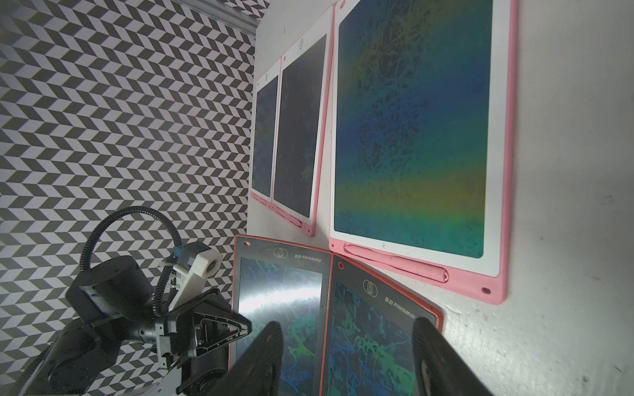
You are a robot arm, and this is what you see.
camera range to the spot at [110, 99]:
510 mm
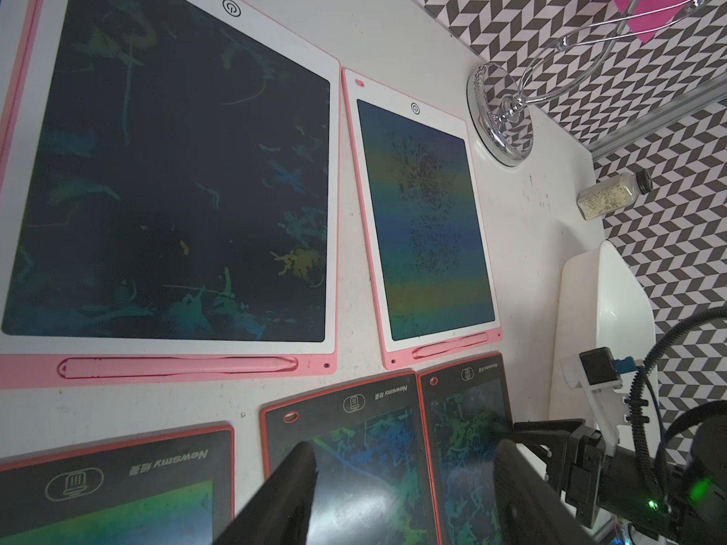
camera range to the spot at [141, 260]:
204 mm
